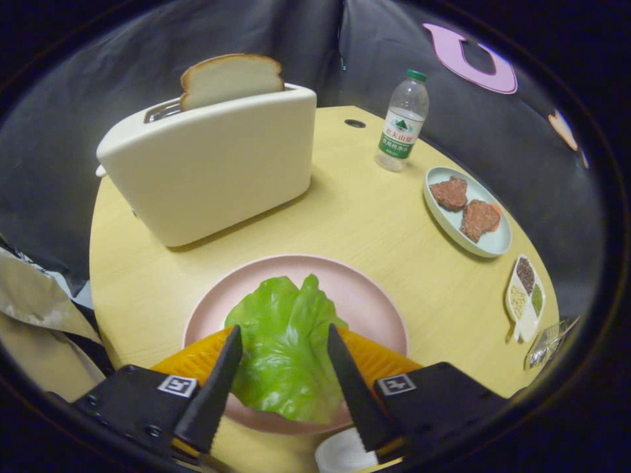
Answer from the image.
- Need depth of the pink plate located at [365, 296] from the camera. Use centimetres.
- Roughly 19.5 centimetres.
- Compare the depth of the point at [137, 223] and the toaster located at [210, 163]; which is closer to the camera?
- It looks like the toaster located at [210, 163] is nearer.
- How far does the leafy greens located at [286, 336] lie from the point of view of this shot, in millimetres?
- It's about 122 millimetres away.
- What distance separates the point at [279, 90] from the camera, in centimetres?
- I'd estimate 15.3 centimetres.
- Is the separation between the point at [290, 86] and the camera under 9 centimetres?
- no
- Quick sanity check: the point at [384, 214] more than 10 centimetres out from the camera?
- yes
